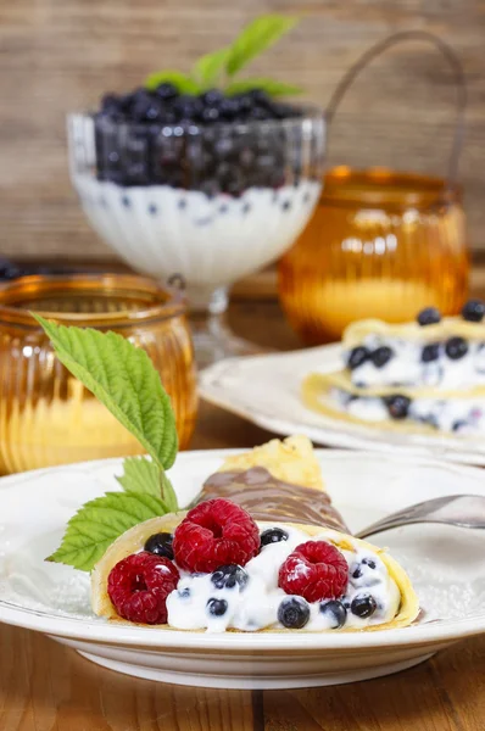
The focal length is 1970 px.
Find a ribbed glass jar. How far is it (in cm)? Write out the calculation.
Pixel: (374, 252)
Edges: (282, 303), (462, 208)
Apparent size = √((462 - 282)² + (303 - 208)²) = 204 px
Real size ≈ 9.3 cm
Distance = focal length × real size / apparent size = 1970 × 9.3 / 204 = 89.8 cm
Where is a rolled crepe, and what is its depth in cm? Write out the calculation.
Pixel: (311, 531)
Edges: (101, 558), (408, 580)
Apparent size = √((408 - 101)² + (580 - 558)²) = 308 px
Real size ≈ 8.2 cm
Distance = focal length × real size / apparent size = 1970 × 8.2 / 308 = 52.4 cm
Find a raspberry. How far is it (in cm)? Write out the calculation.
Pixel: (215, 537)
Edges: (173, 550), (256, 525)
Apparent size = √((256 - 173)² + (550 - 525)²) = 87 px
Real size ≈ 2.2 cm
Distance = focal length × real size / apparent size = 1970 × 2.2 / 87 = 49.8 cm
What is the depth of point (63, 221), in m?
1.13
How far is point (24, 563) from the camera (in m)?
0.56
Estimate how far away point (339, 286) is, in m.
0.90
